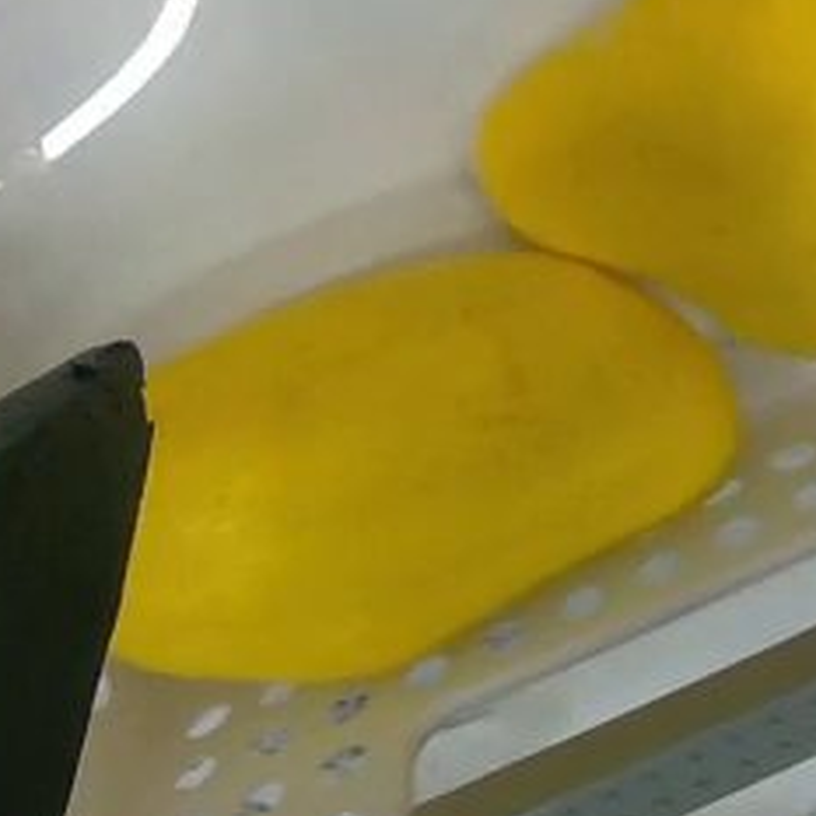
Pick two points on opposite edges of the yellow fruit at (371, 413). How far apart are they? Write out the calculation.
Physical size ≈ 6.0 cm
Endpoints: (312, 295), (475, 620)
Size in the image = √((475 − 312)² + (620 − 295)²) = 364 px
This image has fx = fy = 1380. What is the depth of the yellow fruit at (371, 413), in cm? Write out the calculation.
Distance from the camera = focal length × physical size / size in the image = 1380 × 6.0 / 364 = 22.7 cm
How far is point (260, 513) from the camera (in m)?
0.21
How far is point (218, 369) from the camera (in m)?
0.22
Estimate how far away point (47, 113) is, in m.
0.25
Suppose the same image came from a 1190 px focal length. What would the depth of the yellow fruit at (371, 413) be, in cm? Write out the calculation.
Distance from the camera = focal length × physical size / size in the image = 1190 × 6.0 / 364 = 19.6 cm
